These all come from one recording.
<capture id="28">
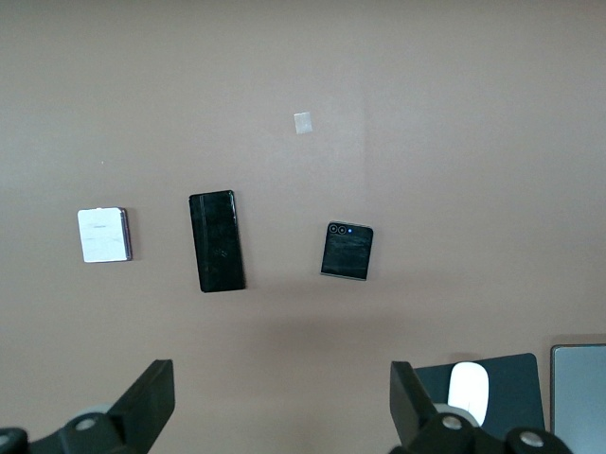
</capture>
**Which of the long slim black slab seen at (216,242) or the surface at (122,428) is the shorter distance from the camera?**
Weighing the long slim black slab seen at (216,242) against the surface at (122,428) for camera distance, the nearer is the surface at (122,428).

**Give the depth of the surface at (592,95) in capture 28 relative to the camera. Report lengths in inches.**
In camera coordinates, the surface at (592,95) in capture 28 has a depth of 20.6 inches.

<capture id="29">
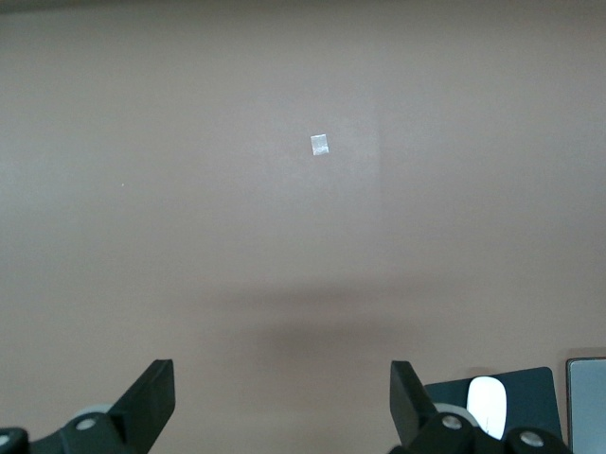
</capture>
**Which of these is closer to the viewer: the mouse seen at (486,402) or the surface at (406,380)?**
In the depth comparison of the mouse seen at (486,402) and the surface at (406,380), the closer one is the surface at (406,380).

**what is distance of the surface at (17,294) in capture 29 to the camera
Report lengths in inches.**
Seen from the camera, the surface at (17,294) in capture 29 lies at a depth of 24.3 inches.

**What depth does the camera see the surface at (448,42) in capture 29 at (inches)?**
The depth of the surface at (448,42) in capture 29 is 21.5 inches.

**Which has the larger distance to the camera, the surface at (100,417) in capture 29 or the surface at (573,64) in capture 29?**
When the surface at (100,417) in capture 29 and the surface at (573,64) in capture 29 are compared by camera distance, the farther is the surface at (573,64) in capture 29.

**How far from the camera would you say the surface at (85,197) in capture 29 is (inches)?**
The surface at (85,197) in capture 29 is at a depth of 23.5 inches.

